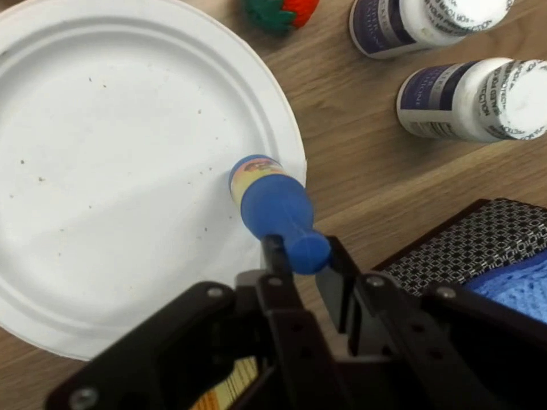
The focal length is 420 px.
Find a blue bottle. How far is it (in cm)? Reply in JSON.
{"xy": [268, 193], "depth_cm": 18.3}
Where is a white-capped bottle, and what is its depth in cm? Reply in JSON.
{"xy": [489, 100], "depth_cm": 21.3}
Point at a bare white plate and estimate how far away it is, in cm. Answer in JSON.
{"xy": [102, 102], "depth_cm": 24.7}
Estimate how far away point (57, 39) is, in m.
0.220
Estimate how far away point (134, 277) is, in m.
0.275
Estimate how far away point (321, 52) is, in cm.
26.7
